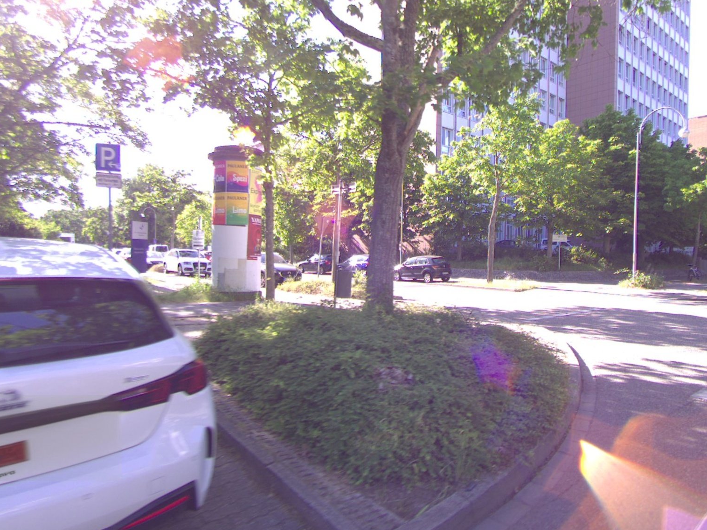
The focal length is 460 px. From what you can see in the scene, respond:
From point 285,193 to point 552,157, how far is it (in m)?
20.4

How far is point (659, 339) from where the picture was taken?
27.3 ft

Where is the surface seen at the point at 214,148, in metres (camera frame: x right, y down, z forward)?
(-3.79, -3.07, 12.77)

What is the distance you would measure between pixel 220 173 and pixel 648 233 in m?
28.2

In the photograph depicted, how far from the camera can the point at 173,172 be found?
31.9 metres

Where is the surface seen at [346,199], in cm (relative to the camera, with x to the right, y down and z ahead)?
(-57, -507, 3729)

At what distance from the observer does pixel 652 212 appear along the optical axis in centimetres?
2651

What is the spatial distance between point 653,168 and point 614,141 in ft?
9.20

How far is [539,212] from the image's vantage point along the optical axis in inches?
1017

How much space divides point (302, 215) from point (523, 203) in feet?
63.0

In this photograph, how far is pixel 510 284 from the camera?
2103 centimetres

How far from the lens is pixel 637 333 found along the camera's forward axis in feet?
28.9

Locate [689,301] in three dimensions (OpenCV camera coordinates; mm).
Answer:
(11444, 1202, 15291)

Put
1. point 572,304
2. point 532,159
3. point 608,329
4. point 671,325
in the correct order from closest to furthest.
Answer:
point 608,329 < point 671,325 < point 572,304 < point 532,159

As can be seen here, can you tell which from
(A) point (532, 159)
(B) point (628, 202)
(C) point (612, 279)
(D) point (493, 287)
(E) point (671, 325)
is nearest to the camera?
(E) point (671, 325)

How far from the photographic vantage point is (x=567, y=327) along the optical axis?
31.3 ft

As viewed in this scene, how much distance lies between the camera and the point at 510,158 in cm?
1911

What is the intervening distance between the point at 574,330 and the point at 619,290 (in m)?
12.3

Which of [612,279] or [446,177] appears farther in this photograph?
[446,177]

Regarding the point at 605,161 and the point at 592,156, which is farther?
the point at 605,161

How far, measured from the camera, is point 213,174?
12808 millimetres

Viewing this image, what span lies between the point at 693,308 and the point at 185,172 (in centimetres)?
3070

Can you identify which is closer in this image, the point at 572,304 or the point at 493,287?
the point at 572,304
